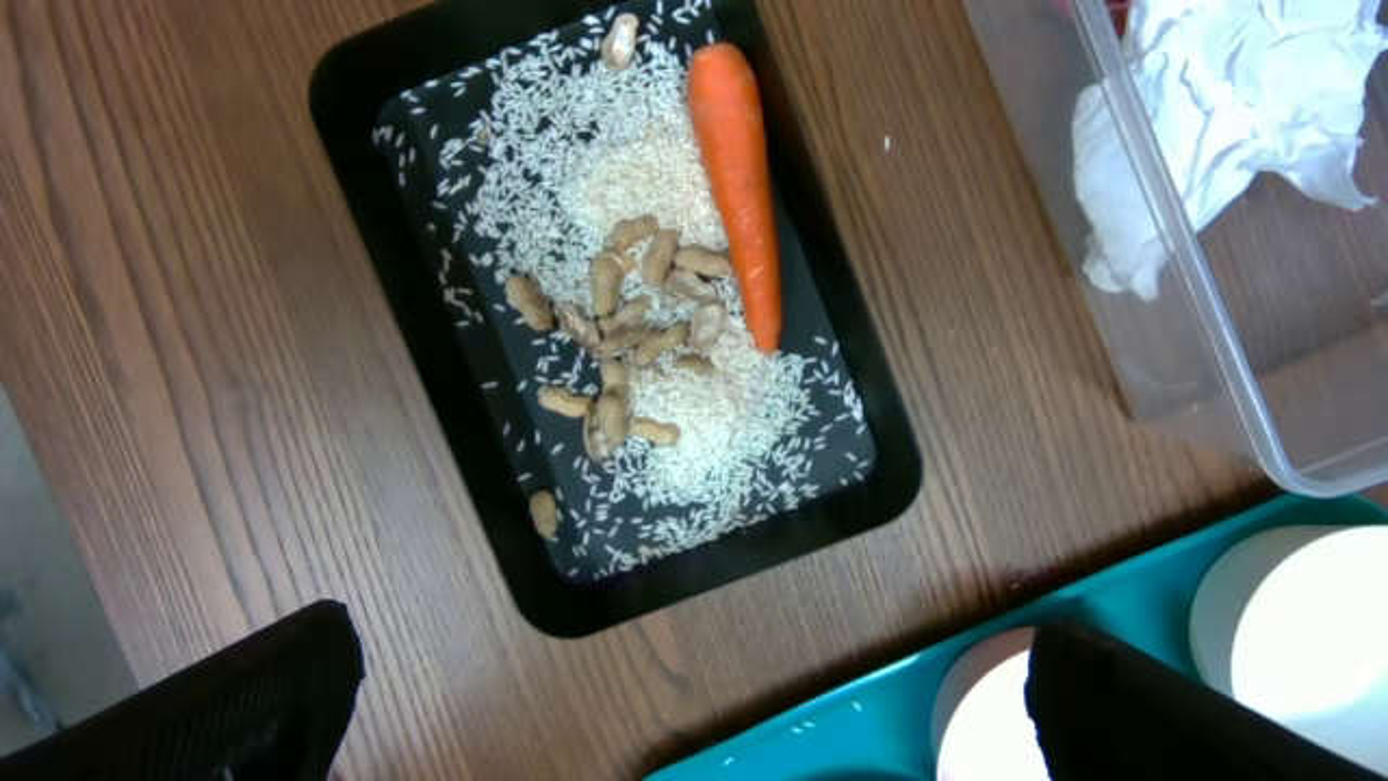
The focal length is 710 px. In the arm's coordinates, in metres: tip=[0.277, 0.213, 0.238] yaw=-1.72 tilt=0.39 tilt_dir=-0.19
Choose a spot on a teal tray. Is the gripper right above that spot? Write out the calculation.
Teal tray: at (855, 736)
Spot straight below the gripper: (684, 430)
Gap right in the picture ≈ 0.087 m
Gap up in the picture ≈ -0.152 m
Picture right, in the arm's axes = (cos(yaw), sin(yaw)) = (cos(-1.72), sin(-1.72)) = (-0.149, -0.989)
Picture up, in the arm's axes = (-sin(yaw), cos(yaw)) = (0.989, -0.149)
Move = gap right * picture right + gap up * picture up = 0.087 * (-0.149, -0.989) + (-0.152) * (0.989, -0.149) = (-0.163, -0.063) m
New position = tip + move = (0.277, 0.213) + (-0.163, -0.063) = (0.114, 0.150) m
Distance to move = sqrt((-0.163)^2 + (-0.063)^2) = 0.175 m
Lined up (within 0.02 m)? 0.175 >= 0.02, so no
